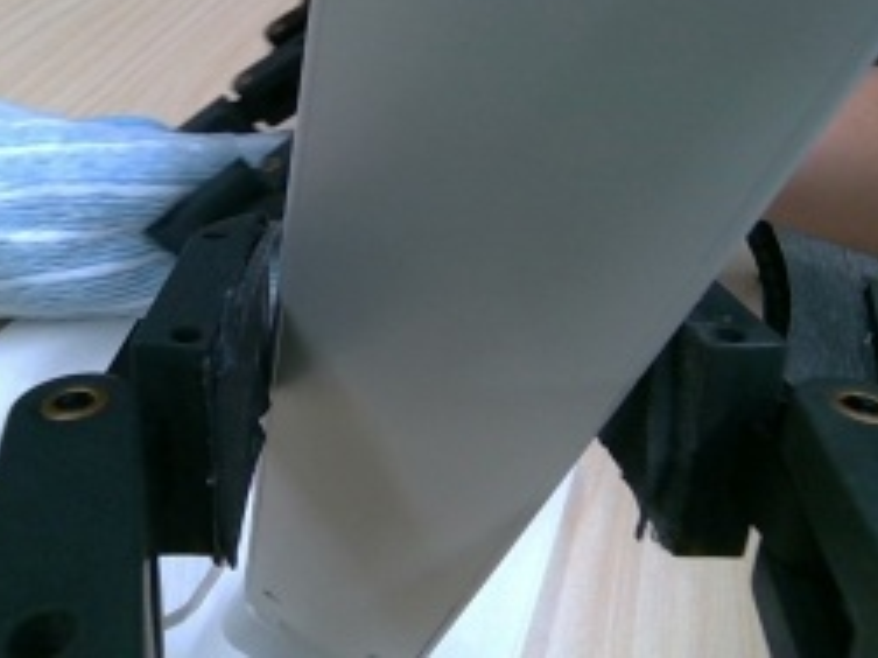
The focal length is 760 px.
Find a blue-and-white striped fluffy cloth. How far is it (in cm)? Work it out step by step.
Pixel: (47, 187)
Opposite edges: (97, 120), (97, 313)
Apparent span = 313 − 120 = 193 px
Physical span ≈ 5.9 cm
Distance = focal length × physical span / apparent span = 760 × 5.9 / 193 = 23.2 cm
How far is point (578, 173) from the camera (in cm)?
6.7
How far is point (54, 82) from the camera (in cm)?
34.6
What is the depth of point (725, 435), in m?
0.08
